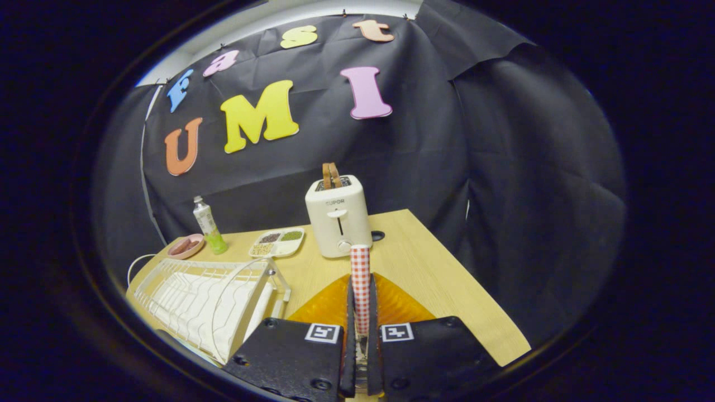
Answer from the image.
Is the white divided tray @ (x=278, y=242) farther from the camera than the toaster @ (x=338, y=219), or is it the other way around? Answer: white divided tray
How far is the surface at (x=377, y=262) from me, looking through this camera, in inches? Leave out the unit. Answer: 14.0
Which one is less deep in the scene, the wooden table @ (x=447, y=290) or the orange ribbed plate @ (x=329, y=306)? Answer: orange ribbed plate
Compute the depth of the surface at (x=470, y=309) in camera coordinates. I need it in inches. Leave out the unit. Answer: 7.2
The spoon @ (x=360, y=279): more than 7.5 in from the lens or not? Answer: no
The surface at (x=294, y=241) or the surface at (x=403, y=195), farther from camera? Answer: surface at (x=403, y=195)
